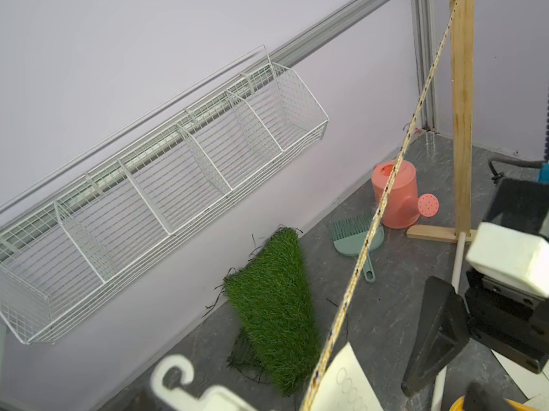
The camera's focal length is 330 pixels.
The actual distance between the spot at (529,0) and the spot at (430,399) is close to 0.703 m.
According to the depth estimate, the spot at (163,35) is 0.561 m from the camera.
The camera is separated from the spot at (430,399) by 0.490 m.
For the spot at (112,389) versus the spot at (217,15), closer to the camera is the spot at (217,15).
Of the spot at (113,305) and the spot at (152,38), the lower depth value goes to the spot at (152,38).
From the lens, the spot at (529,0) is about 0.604 m away.
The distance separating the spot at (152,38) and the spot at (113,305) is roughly 0.480 m.
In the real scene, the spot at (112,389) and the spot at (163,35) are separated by 0.703 m, point to point.
